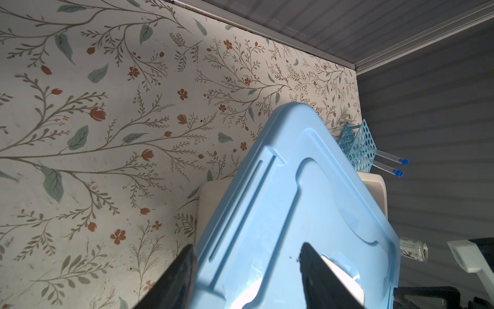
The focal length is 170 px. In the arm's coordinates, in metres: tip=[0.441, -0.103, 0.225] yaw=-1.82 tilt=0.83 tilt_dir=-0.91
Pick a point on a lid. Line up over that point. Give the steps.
Lid: at (297, 197)
Where the gripper would land: (230, 246)
Gap right in the image ≈ 0.067 m
Gap up in the image ≈ 0.024 m
Image right, in the arm's axes = (cos(yaw), sin(yaw)) = (cos(-1.82), sin(-1.82)) = (-0.247, -0.969)
Image up, in the arm's axes = (-sin(yaw), cos(yaw)) = (0.969, -0.247)
Move = gap right × image right + gap up × image up = 0.067 × (-0.247, -0.969) + 0.024 × (0.969, -0.247) = (0.007, -0.071) m
Goal = tip + move = (0.441, -0.103) + (0.007, -0.071) = (0.448, -0.174) m
Length of the move = √(0.007² + (-0.071)²) = 0.071 m
Already lined up (within 0.02 m)? 0.071 ≥ 0.02, so no
